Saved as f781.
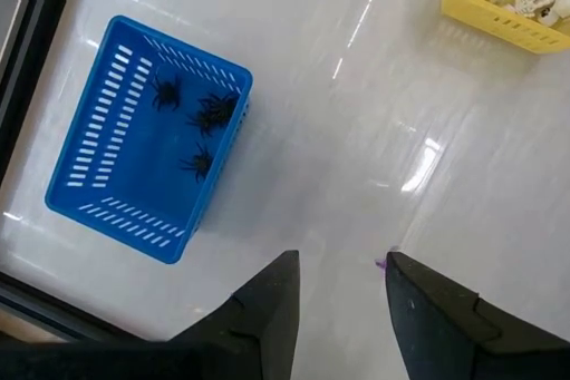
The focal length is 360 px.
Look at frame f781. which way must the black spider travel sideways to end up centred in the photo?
Right.
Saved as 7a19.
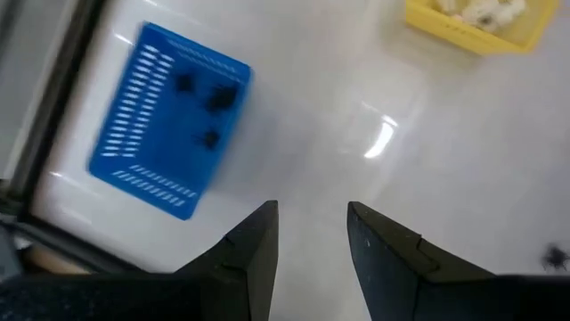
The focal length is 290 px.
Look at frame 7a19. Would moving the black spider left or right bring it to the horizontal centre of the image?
Left.
